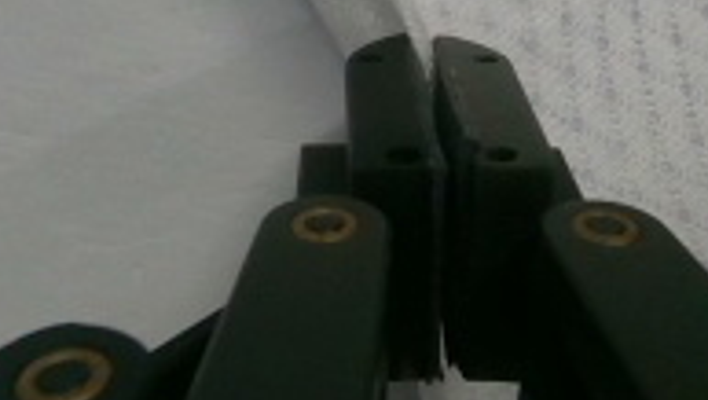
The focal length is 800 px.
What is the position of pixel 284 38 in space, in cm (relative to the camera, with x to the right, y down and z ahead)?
(-1.1, -2.6, 12.4)

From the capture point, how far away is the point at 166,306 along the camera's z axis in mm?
118

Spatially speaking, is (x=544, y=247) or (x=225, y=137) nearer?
(x=544, y=247)

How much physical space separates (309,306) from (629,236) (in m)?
0.032

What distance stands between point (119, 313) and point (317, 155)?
0.041 metres

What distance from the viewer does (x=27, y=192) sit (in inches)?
4.57

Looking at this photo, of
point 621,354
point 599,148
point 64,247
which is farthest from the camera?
point 599,148

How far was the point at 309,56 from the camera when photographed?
0.412 ft

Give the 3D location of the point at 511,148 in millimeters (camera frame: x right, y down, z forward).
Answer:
(17, -6, 85)

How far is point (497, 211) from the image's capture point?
8.4 centimetres

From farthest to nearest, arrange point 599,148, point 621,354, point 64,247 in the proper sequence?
1. point 599,148
2. point 64,247
3. point 621,354

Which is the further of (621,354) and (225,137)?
(225,137)

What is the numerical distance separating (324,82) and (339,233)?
0.053m

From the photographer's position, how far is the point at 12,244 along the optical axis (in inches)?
4.49

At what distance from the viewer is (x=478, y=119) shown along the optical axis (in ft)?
0.299

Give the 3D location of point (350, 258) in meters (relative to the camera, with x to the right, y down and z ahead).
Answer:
(0.000, 0.005, 0.074)

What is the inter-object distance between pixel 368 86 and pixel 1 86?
0.058 m

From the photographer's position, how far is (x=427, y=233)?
0.087 m

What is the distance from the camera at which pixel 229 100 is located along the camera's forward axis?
0.421ft

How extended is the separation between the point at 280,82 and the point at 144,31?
0.93 inches

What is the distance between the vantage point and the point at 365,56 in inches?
4.17
